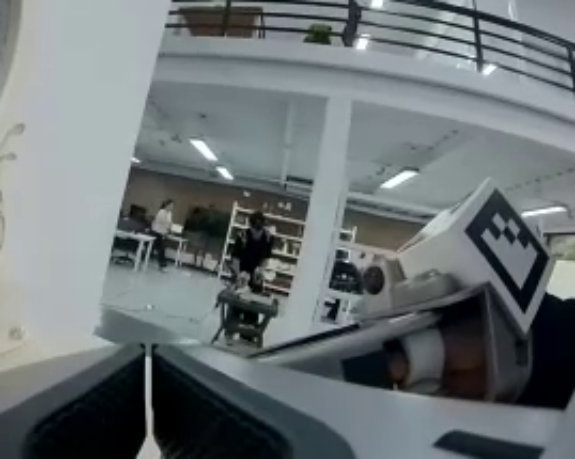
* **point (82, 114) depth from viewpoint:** 0.64 metres
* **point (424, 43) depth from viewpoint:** 3.56 metres
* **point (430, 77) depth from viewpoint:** 2.80 metres
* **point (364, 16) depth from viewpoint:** 3.43 metres
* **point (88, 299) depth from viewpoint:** 0.92 metres
